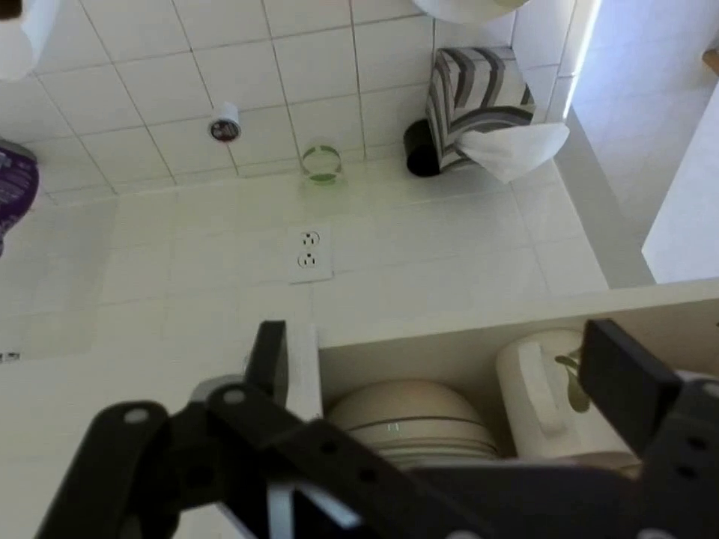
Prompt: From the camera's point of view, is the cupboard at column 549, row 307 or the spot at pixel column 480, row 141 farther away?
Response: the spot at pixel column 480, row 141

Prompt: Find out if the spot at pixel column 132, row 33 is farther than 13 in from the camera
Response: yes

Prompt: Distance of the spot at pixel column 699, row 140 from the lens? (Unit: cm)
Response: 69.6 cm

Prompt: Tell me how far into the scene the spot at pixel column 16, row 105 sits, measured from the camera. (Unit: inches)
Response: 30.4 in

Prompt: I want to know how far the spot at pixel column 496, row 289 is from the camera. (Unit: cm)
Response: 78.2 cm

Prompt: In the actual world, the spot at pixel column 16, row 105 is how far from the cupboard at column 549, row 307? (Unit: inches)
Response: 30.4 in

